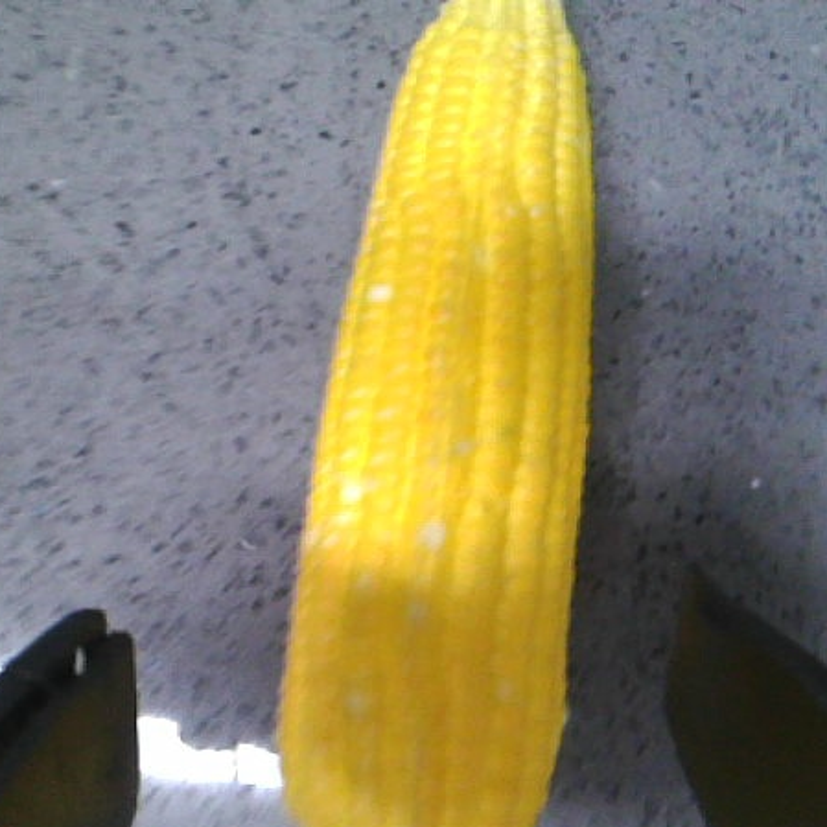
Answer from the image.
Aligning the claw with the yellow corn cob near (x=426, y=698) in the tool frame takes 4 mm right and 23 mm down.
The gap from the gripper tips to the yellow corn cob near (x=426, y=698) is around 34 mm.
